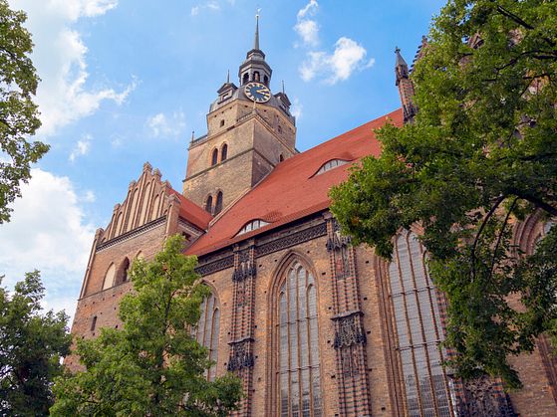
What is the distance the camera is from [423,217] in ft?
25.5

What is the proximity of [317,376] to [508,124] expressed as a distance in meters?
9.39

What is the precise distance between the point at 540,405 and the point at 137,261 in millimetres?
10111

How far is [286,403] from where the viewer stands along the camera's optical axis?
47.7 feet

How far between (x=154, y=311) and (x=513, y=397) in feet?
27.5

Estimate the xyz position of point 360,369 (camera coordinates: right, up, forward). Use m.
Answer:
(2.21, -4.37, 13.00)

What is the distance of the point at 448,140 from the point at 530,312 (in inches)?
126

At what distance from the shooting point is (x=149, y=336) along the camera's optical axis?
35.6ft

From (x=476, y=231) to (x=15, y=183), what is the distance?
9129mm

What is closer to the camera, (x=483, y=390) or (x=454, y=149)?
(x=454, y=149)

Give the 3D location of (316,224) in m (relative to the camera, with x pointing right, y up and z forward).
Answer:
(1.30, -0.55, 16.54)

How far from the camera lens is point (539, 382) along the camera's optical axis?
10663 millimetres

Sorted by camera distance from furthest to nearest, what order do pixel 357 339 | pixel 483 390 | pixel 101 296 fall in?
pixel 101 296
pixel 357 339
pixel 483 390

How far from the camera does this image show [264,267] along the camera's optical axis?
17247 millimetres

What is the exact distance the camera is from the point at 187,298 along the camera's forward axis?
12.0m

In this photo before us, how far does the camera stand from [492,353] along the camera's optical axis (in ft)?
24.6

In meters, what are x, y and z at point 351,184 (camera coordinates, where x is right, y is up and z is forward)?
(1.37, 0.45, 9.02)

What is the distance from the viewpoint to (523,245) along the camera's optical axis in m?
12.7

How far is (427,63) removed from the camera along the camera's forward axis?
9172 millimetres

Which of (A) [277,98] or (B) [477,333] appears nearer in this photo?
(B) [477,333]

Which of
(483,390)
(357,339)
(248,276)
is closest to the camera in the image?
(483,390)

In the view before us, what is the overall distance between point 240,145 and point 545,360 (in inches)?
787
